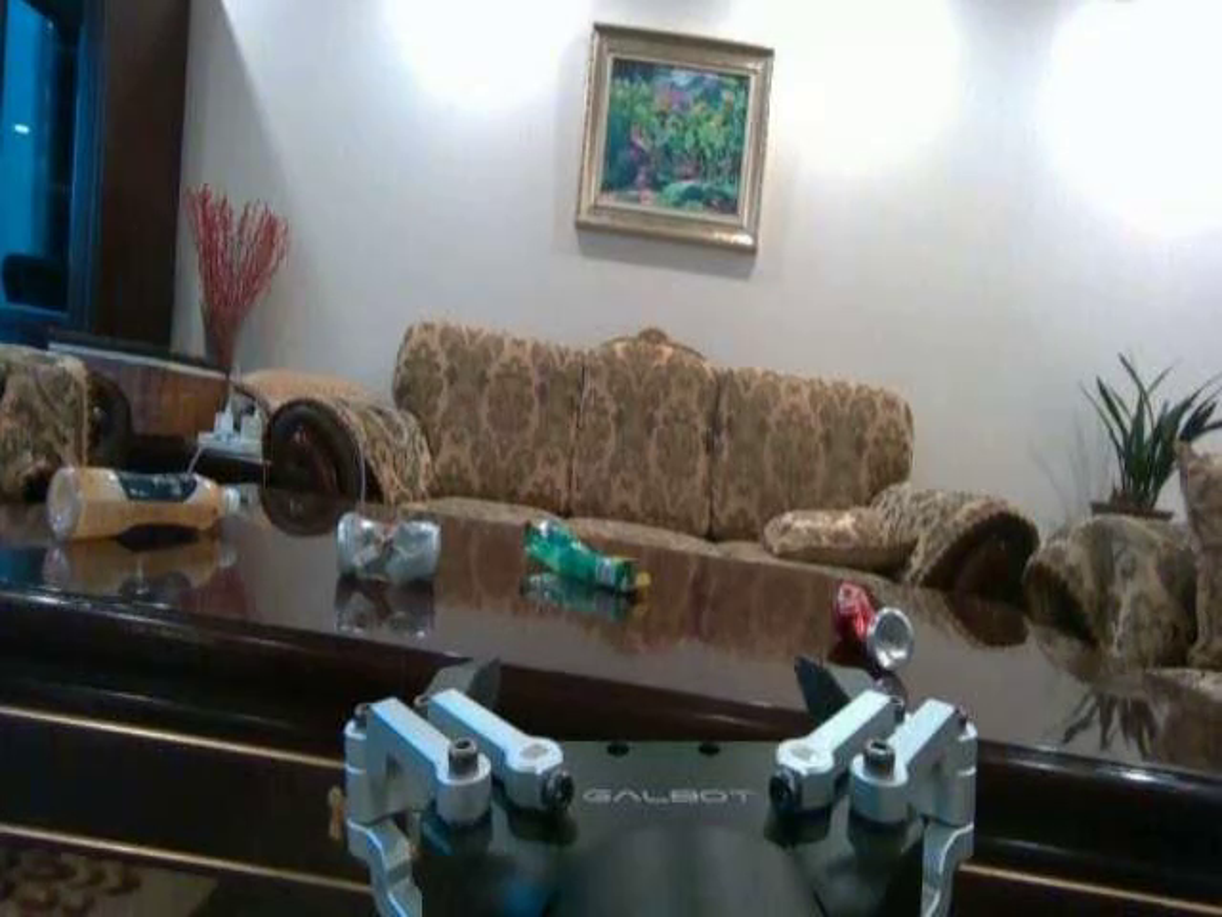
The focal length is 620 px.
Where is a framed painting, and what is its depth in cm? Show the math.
Location: (676, 104)
Edge pixels: (585, 129), (764, 145)
Apparent span = sqrt((764 - 585)^2 + (145 - 129)^2) = 180 px
True span: about 78.1 cm
Depth = focal length * true span / apparent span = 620 * 78.1 / 180 = 269.0 cm
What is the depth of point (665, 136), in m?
2.72
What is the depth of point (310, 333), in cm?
277.8
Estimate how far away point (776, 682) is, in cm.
63.3
